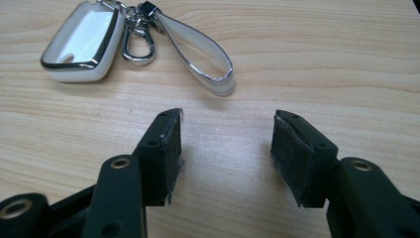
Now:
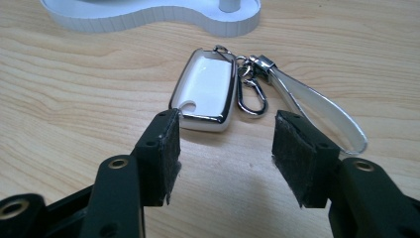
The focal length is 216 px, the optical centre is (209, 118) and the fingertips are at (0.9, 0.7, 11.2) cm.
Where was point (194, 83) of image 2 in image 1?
[75, 36]
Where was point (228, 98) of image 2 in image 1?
[103, 44]
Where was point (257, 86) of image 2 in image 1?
[146, 35]
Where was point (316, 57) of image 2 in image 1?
[215, 4]
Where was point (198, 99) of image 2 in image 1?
[77, 51]
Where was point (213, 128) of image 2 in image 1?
[89, 78]
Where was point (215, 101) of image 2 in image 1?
[91, 49]
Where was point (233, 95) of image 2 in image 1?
[111, 42]
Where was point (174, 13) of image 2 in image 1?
out of view
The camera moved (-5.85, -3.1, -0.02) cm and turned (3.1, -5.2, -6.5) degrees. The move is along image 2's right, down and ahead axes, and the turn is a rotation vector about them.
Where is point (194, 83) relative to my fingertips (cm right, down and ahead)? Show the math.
Same point in image 1: (75, 36)
Lens distortion: small
Corrected for the turn = (75, 36) rotated by (-3.1, 5.2, 6.5) degrees = (112, 40)
Disparity in x = 112 − 194 = -82 px
Pixels from centre = 112 − 209 = -97 px
Depth = (focal length × move right − pixels from centre × move ahead) / disparity = (216 × (-5.85) − (-97) × (-0.02)) / (-82) = (-1263.6 − 1.94) / (-82) = -1265.54 / (-82) = 15.4 cm
Right of the camera = (x − centre x) × depth / focal length = (194 − 209) × 15.4 / 216 = -1.1 cm
Down from the camera = (y − centre y) × depth / focal length = (83 − 118) × 15.4 / 216 = -2.5 cm
From the fingertips = (right, down, depth) − fingertips = (-1.1, -2.5, 15.4) − (0.9, 0.7, 11.2) = (-2.0, -3.2, 4.2) cm
Between the fingers? no
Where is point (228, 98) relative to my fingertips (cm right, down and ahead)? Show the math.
Same point in image 1: (103, 44)
Lens distortion: small
Corrected for the turn = (103, 44) rotated by (-3.1, 5.2, 6.5) degrees = (136, 50)
Disparity in x = 136 − 228 = -92 px
Pixels from centre = 136 − 209 = -73 px
Depth = (focal length × move right − pixels from centre × move ahead) / disparity = (216 × (-5.85) − (-73) × (-0.02)) / (-92) = (-1263.6 − 1.46) / (-92) = -1265.06 / (-92) = 13.8 cm
Right of the camera = (x − centre x) × depth / focal length = (228 − 209) × 13.8 / 216 = 1.2 cm
Down from the camera = (y − centre y) × depth / focal length = (98 − 118) × 13.8 / 216 = -1.3 cm
From the fingertips = (right, down, depth) − fingertips = (1.2, -1.3, 13.8) − (0.9, 0.7, 11.2) = (0.3, -2.0, 2.6) cm
Between the fingers? no
